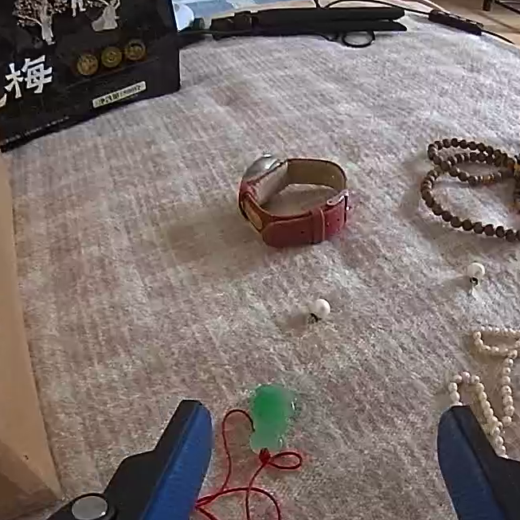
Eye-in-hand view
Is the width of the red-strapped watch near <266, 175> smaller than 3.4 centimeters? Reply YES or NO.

NO

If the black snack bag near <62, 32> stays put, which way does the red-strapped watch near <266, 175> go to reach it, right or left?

left

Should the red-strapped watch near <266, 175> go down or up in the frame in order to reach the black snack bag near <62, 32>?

up

